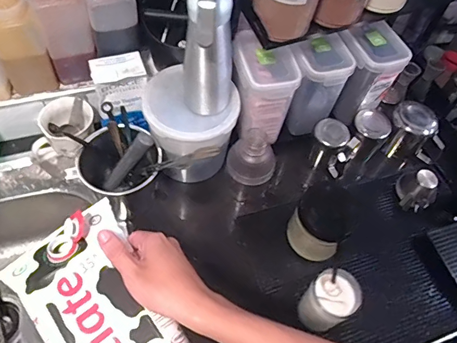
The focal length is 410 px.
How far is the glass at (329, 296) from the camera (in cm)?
64.0
